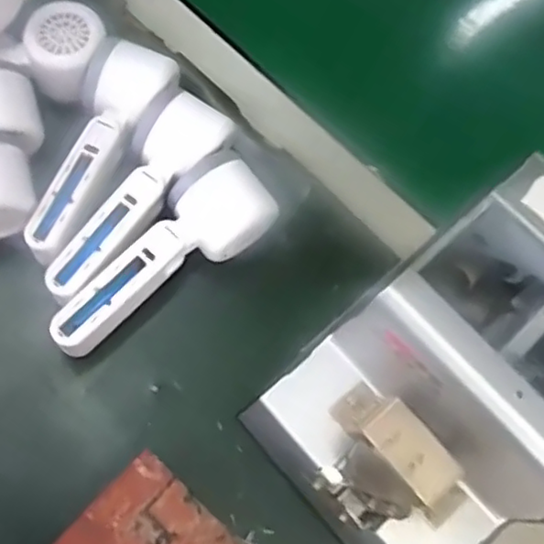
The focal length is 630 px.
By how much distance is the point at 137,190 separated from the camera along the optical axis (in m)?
0.394

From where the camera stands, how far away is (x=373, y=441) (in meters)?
0.314

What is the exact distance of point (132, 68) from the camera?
411 millimetres

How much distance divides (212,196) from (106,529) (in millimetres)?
203

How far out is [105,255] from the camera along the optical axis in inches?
14.90

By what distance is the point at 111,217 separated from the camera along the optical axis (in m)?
0.386

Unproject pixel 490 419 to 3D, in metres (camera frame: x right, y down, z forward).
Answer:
(0.090, 0.062, 0.292)

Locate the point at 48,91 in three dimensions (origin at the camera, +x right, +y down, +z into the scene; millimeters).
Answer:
(-161, -130, 426)

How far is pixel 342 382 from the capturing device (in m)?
0.342

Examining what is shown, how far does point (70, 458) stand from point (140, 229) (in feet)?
0.483

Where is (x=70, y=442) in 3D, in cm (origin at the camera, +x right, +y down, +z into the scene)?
(-12.6, 10.4, 37.7)

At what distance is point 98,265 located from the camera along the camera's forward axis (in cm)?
37.6

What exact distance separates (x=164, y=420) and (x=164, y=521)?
71mm

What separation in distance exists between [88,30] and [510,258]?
0.985ft

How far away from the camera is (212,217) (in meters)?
0.400

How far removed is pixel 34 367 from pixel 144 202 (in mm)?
125

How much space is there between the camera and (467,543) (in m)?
0.327

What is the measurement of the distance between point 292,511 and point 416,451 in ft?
0.369
